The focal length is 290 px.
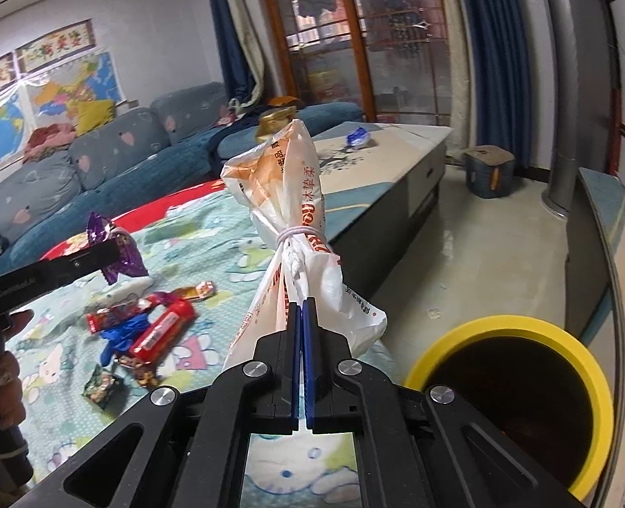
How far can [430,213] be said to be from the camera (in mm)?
1464

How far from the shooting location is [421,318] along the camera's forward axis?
948 millimetres

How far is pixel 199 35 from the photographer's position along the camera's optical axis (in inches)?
101.59

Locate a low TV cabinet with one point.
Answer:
[620, 272]

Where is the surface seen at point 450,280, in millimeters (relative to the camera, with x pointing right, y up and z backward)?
(542, -108, -1059)

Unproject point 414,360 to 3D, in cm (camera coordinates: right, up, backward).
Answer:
(31.8, -33.0, -82.6)

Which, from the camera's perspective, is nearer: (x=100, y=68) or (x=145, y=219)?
(x=145, y=219)

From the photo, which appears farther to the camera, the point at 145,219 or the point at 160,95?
the point at 160,95

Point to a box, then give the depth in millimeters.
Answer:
[489,170], 1372 millimeters

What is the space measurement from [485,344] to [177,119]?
3009 millimetres

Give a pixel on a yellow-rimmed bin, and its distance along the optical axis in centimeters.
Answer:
(511, 396), 32.4 centimeters

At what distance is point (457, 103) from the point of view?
1.528 meters

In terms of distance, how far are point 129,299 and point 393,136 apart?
1.304m

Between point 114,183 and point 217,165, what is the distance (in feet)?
2.707

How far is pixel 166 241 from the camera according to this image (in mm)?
479

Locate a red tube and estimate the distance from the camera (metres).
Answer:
(161, 332), 0.286 metres

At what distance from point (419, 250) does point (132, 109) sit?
2.868 m

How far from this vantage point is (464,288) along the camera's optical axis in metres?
1.010

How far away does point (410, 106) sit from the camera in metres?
2.087

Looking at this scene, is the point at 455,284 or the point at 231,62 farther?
the point at 231,62

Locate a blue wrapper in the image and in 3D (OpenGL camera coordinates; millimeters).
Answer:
(121, 337), at (-222, -101, -282)

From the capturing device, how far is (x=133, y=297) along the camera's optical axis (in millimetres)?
366
